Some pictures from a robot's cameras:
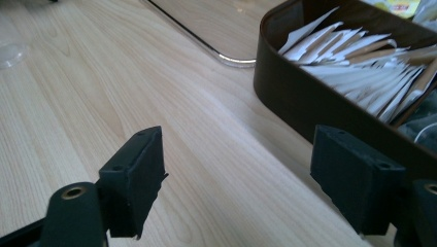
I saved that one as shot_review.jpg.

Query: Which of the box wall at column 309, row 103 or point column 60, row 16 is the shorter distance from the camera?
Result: box wall at column 309, row 103
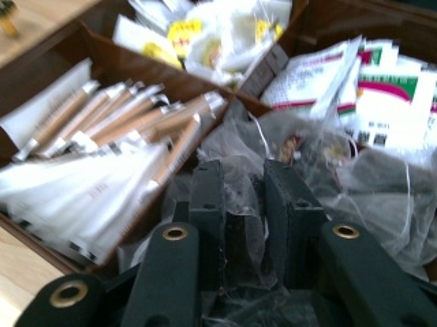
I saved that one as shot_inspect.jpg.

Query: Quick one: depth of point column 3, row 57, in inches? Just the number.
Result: 10.8
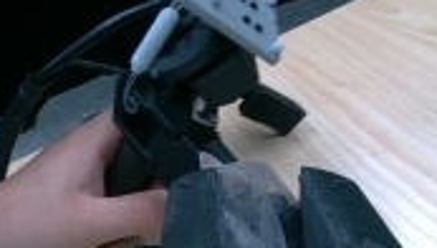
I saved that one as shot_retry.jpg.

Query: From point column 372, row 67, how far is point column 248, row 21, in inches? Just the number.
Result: 7.4
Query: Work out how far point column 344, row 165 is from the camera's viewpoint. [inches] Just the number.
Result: 13.6
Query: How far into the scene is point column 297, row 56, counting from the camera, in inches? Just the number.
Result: 17.3
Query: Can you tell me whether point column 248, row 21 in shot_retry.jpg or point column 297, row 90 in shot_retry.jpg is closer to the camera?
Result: point column 248, row 21 in shot_retry.jpg
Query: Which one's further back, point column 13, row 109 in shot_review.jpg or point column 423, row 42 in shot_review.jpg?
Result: point column 13, row 109 in shot_review.jpg
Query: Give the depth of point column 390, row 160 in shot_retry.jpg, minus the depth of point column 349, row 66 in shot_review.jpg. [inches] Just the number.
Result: 6.3
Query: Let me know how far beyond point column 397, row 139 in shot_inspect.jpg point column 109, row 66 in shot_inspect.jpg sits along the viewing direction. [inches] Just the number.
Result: 1.6
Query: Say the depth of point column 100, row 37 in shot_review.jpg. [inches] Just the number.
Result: 10.9
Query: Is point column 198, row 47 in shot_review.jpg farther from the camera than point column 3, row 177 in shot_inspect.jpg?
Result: Yes
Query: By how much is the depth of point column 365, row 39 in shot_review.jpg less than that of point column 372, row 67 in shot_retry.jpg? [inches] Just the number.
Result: 8.2
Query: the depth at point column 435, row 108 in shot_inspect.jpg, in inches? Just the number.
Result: 7.3
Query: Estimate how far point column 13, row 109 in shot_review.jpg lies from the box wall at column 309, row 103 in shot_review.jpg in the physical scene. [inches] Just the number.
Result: 10.8
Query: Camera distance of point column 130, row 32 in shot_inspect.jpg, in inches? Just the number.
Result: 8.6
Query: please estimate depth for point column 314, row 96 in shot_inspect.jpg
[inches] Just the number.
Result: 7.4
